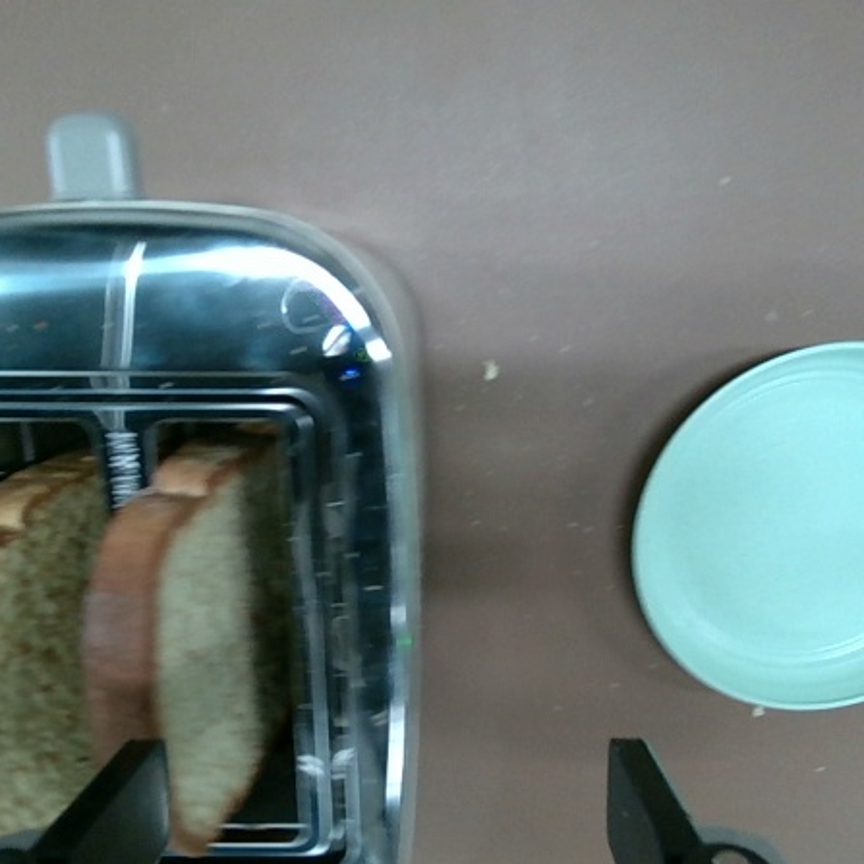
Query: Which side should I shove the toaster from, left or right, so it slides out of the frame across the more distant side edge?
Result: Left
Query: Sideways bump of the toaster with the gripper: leading edge is left or right, camera view?
Result: Left
